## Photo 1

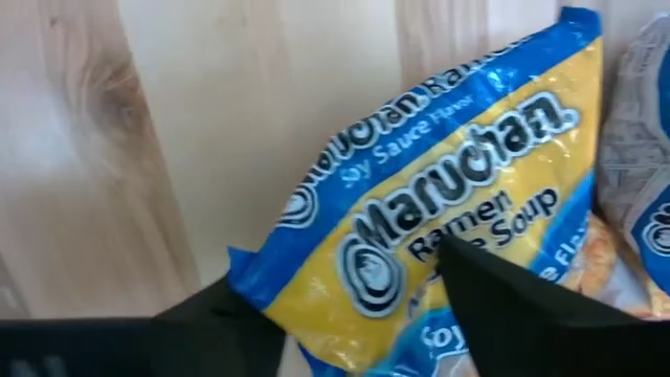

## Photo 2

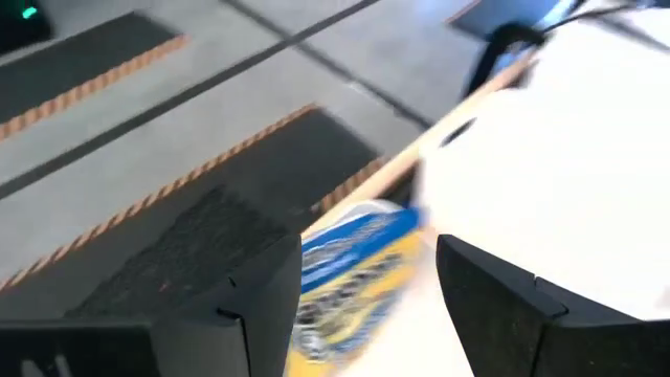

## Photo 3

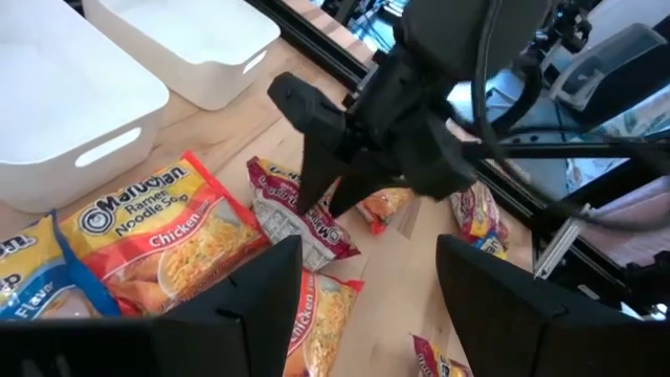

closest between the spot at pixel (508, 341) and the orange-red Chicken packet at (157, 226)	the spot at pixel (508, 341)
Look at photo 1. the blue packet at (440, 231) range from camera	4.1 inches
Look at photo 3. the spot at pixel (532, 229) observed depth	25.3 inches
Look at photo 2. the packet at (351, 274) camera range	7.7 inches
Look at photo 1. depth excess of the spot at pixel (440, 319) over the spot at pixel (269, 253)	1.0 inches
